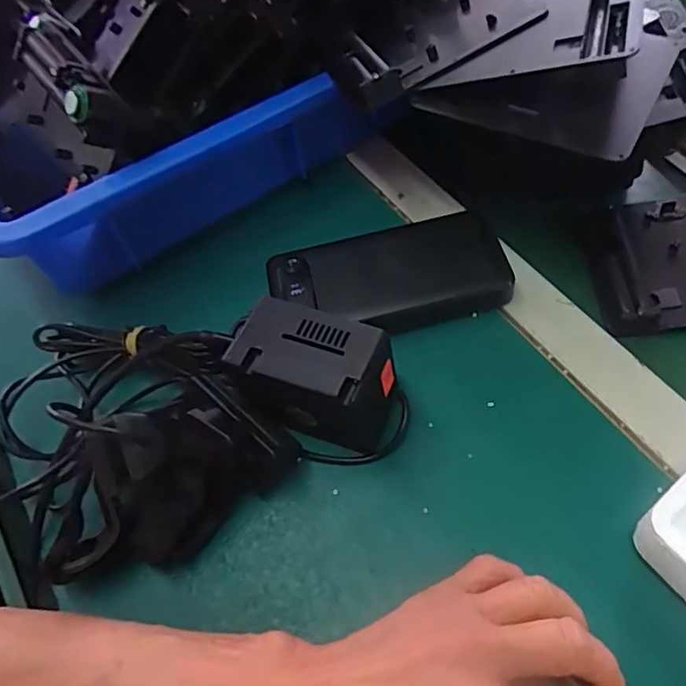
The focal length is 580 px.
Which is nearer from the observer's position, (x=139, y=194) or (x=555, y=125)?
(x=555, y=125)

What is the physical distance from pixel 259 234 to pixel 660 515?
328 millimetres

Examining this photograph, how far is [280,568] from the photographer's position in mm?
311

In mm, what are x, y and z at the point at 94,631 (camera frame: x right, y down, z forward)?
(-108, 128, 278)

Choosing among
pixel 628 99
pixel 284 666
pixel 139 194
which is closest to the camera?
pixel 284 666

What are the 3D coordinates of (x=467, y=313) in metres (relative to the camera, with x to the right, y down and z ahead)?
(0.084, -0.020, 0.375)

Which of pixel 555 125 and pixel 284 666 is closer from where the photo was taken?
pixel 284 666

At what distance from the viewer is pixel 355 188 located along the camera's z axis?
0.46 metres

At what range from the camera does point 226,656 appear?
26.0cm

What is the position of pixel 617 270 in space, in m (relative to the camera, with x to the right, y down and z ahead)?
(0.188, -0.050, 0.371)

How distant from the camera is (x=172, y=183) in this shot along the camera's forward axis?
0.38 metres

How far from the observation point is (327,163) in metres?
0.46

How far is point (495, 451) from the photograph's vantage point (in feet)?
1.07

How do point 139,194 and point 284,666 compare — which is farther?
point 139,194

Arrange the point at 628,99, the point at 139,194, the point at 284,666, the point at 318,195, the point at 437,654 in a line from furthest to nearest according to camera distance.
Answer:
1. the point at 318,195
2. the point at 139,194
3. the point at 628,99
4. the point at 284,666
5. the point at 437,654

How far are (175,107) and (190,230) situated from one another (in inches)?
3.36

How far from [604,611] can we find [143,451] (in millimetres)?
240

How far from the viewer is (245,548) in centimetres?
31.8

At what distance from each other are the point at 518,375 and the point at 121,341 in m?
0.25

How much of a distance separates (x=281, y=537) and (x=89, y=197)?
0.23m

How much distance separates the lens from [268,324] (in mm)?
306

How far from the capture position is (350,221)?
458 millimetres
